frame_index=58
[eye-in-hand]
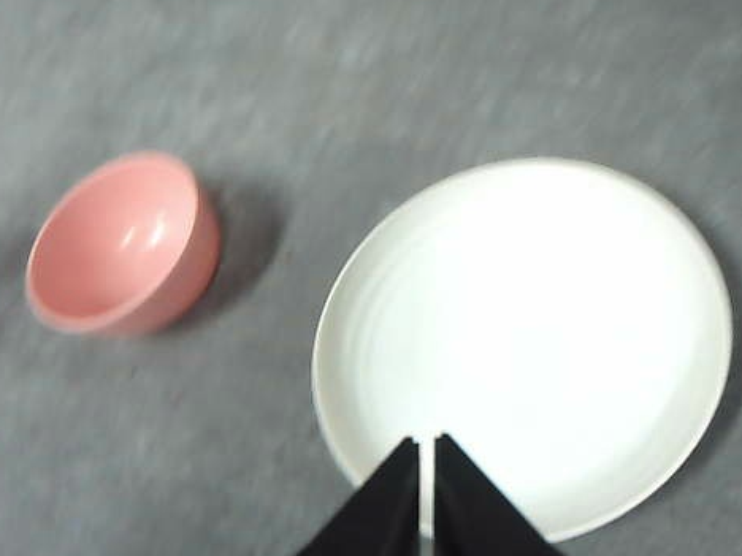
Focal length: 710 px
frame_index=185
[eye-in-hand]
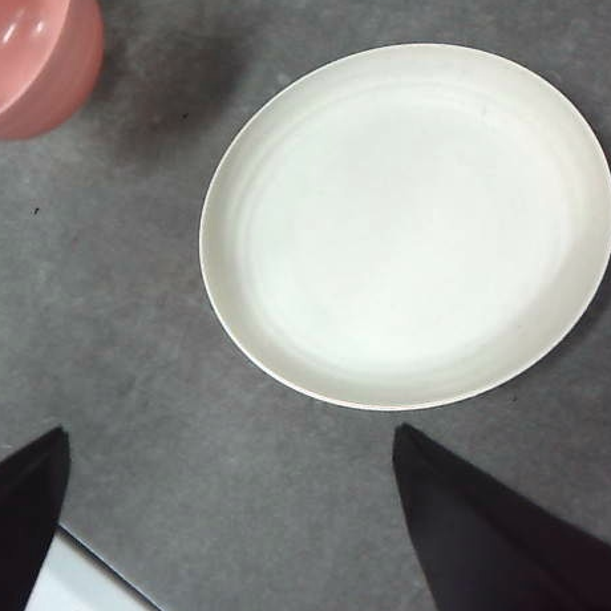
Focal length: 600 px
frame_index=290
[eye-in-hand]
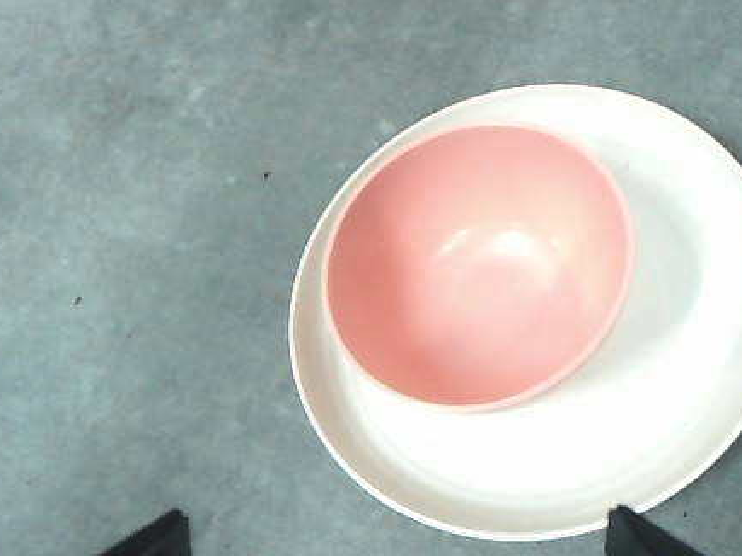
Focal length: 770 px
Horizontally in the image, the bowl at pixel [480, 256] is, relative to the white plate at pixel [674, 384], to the left.
